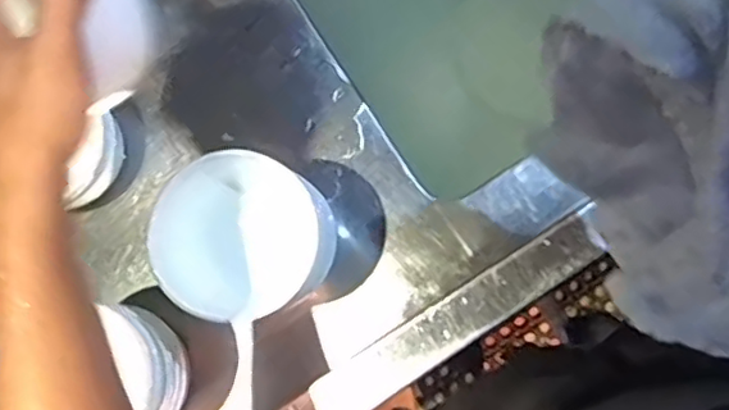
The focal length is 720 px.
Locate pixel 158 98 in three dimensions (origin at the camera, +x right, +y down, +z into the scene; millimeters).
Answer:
(-173, -91, 620)

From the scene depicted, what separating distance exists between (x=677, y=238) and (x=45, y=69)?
30.3 centimetres

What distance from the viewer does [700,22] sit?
30.4 centimetres

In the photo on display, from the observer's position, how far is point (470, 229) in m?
0.586

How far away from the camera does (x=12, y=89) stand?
0.316 meters

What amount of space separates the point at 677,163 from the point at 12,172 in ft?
1.028

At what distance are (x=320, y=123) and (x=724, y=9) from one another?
14.65 inches

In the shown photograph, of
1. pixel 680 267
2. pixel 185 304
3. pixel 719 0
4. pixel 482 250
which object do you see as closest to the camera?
pixel 719 0

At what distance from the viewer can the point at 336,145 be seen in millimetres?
605

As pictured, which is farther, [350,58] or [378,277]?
[350,58]

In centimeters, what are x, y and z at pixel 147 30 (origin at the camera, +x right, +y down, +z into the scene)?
(-11.4, -9.3, 38.5)

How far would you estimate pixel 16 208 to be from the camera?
1.034ft

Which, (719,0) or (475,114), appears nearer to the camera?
(719,0)

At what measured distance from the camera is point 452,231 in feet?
1.929

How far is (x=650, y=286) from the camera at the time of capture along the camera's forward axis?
353mm

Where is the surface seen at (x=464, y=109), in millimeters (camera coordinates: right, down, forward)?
(122, -116, 864)

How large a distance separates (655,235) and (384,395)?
0.773ft

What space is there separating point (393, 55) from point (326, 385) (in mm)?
452

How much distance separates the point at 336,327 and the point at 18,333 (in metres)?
0.299

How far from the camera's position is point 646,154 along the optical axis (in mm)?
368

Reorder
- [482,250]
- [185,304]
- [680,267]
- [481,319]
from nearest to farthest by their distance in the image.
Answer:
[680,267]
[185,304]
[481,319]
[482,250]

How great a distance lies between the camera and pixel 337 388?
1.740 ft

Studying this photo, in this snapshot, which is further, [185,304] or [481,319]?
[481,319]
